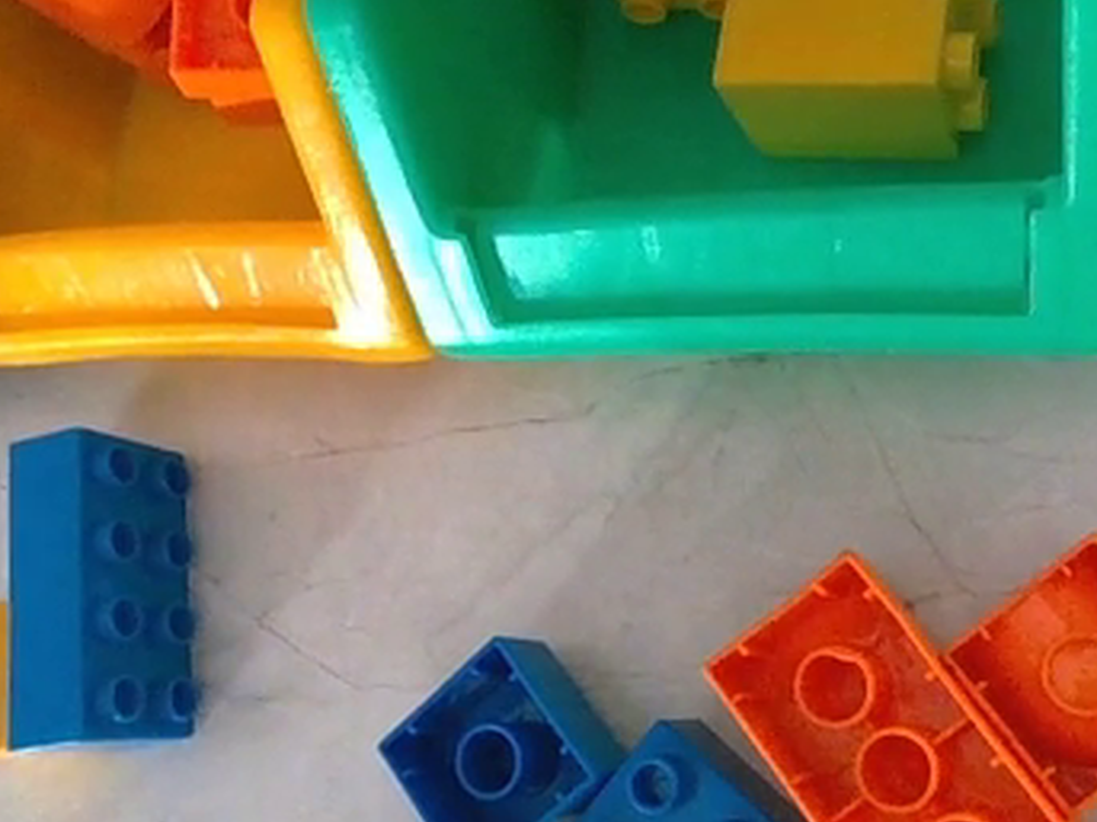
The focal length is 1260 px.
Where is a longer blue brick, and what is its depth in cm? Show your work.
Location: (97, 586)
Edges: (99, 432), (106, 739)
Apparent size = √((106 − 99)² + (739 − 432)²) = 307 px
Real size ≈ 6.3 cm
Depth = focal length × real size / apparent size = 1260 × 6.3 / 307 = 25.9 cm
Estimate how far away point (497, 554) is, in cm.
25.2
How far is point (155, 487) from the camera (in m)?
0.271
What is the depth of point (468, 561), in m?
0.254
